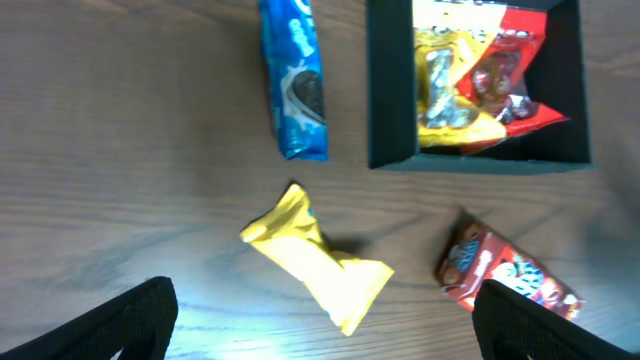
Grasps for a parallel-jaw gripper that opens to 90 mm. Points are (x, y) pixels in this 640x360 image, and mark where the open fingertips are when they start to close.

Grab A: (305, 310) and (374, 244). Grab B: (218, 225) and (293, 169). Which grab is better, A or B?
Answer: A

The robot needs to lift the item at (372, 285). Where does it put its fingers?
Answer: [[289, 292], [333, 233]]

